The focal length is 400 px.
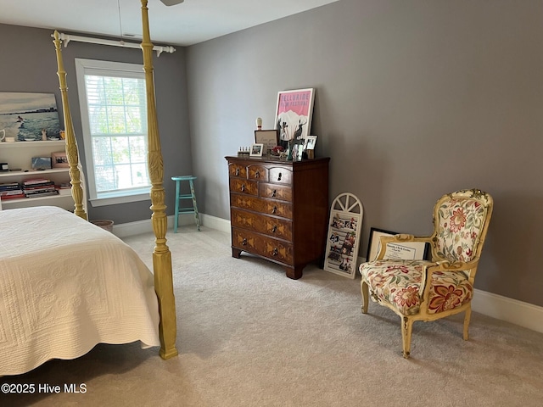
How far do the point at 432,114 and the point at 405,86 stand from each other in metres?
0.31

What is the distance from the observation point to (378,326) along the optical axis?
268 cm

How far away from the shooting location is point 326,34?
3.55 metres

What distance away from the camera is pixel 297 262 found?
3.52m

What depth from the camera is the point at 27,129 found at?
4.07 meters

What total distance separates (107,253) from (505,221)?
8.21ft

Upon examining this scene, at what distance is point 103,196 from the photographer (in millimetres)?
4816

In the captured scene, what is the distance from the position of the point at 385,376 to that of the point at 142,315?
1.37 meters

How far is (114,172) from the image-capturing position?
4906 mm

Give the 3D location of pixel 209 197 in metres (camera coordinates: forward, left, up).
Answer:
(5.32, 0.83, 0.07)

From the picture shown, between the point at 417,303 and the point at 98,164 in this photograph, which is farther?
the point at 98,164

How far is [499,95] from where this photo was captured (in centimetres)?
260

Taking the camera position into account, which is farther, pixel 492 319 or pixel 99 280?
pixel 492 319

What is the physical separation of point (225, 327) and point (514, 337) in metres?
1.85

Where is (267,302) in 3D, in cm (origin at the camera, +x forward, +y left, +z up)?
(307, 3, -76)

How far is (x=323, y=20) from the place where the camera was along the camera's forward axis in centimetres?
355

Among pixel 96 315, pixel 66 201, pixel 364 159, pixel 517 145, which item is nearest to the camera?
pixel 96 315

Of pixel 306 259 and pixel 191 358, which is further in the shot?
pixel 306 259

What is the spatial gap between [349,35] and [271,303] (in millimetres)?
2310

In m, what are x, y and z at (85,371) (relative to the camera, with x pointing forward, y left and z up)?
(2.24, 1.05, -0.95)

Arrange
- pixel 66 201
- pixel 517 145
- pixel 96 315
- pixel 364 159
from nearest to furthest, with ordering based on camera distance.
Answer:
pixel 96 315 → pixel 517 145 → pixel 364 159 → pixel 66 201

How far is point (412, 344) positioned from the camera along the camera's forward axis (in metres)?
2.45

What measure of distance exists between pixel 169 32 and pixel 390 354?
3.88 meters
